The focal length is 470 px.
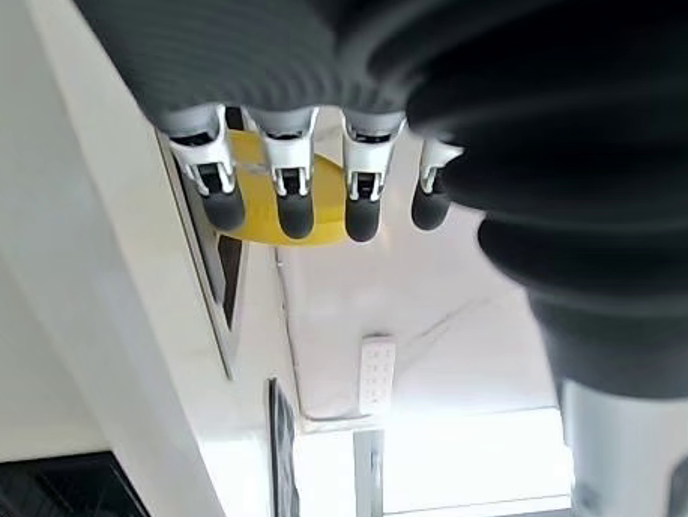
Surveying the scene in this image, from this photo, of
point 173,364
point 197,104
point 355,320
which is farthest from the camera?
point 355,320

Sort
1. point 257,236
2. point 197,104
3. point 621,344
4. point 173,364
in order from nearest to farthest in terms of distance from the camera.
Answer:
point 621,344, point 197,104, point 173,364, point 257,236

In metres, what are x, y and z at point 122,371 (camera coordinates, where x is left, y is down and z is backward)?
(0.108, 0.056, -0.232)

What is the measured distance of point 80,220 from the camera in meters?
0.193

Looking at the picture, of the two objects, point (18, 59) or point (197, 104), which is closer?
point (197, 104)

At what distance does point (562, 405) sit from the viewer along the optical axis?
76 millimetres

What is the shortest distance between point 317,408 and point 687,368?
1.090 metres

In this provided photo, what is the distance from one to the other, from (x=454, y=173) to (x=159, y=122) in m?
0.069

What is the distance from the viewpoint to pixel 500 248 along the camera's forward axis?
6.9cm

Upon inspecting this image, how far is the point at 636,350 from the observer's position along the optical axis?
6.0 cm

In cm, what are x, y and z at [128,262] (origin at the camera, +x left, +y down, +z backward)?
(9.0, 0.2, -20.6)

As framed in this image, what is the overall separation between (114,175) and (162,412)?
0.410 ft

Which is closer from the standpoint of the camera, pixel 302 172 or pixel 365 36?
pixel 365 36

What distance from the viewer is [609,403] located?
66 millimetres

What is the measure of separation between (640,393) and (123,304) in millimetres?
206

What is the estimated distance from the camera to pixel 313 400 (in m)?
1.073

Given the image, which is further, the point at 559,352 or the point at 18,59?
the point at 18,59

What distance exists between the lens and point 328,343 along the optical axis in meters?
0.982

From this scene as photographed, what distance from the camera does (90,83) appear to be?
0.193m

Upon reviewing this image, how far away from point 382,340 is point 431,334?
0.115 m

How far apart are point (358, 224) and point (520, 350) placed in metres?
0.985

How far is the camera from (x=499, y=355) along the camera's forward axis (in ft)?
3.430

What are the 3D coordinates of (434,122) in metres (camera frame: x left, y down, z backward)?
(-0.013, -0.018, -0.067)
